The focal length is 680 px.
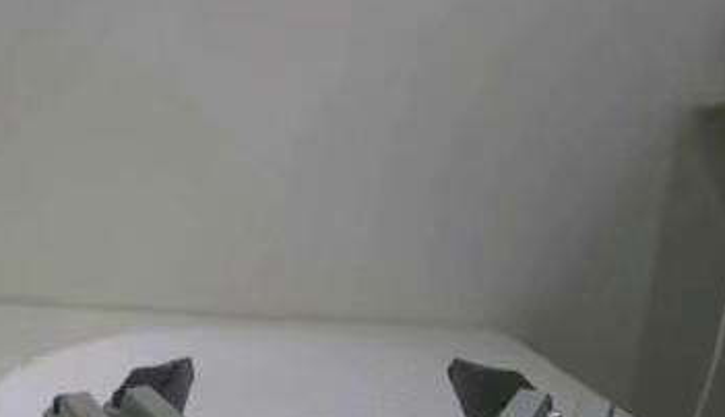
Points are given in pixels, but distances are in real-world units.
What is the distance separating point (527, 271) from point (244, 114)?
1.208ft

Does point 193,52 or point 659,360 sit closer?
point 193,52

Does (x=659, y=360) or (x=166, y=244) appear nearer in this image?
(x=166, y=244)

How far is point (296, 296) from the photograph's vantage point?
74.4 cm

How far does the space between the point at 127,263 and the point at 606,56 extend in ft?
1.901

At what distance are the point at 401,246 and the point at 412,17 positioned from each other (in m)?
0.250

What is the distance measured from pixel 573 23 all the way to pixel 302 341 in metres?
0.464

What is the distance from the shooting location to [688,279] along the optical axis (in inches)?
33.08

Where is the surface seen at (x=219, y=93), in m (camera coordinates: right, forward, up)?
(-0.152, 0.705, 0.121)

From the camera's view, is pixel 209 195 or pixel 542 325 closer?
pixel 209 195

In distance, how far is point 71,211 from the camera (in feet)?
2.247

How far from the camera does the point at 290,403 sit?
0.467 meters

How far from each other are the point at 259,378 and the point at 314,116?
0.316 meters

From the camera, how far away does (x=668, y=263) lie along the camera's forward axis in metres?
0.833

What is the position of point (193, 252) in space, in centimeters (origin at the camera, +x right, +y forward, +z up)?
(-18.4, 71.6, -4.8)

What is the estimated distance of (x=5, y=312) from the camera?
25.42 inches

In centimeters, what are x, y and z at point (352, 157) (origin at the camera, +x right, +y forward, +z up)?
(-1.4, 74.3, 5.5)

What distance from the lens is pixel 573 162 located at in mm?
798

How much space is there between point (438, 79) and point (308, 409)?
16.52 inches

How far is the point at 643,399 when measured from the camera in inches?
33.15

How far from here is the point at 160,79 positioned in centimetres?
69.0
